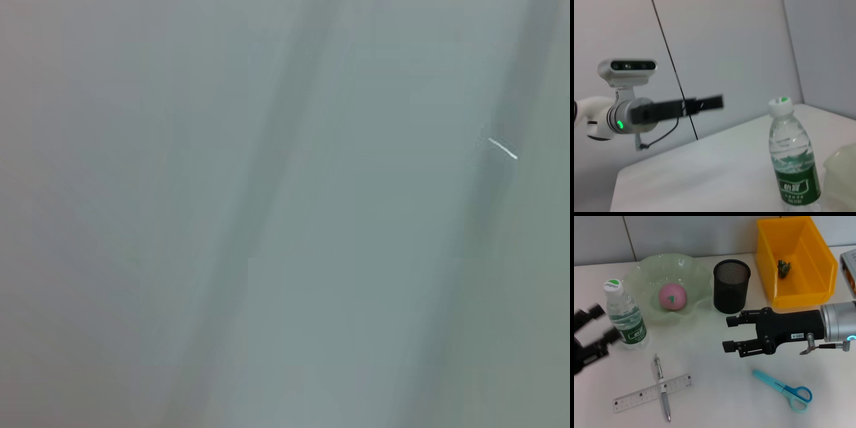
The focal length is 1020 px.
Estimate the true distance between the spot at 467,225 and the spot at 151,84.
51.7cm.
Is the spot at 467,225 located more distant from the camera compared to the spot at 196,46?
Yep.
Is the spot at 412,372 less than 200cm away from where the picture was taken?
Yep.
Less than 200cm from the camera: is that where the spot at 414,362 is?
Yep.
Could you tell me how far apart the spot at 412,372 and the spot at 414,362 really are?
1.1cm.
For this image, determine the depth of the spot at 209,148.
65.4cm.
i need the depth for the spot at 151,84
59.8cm.
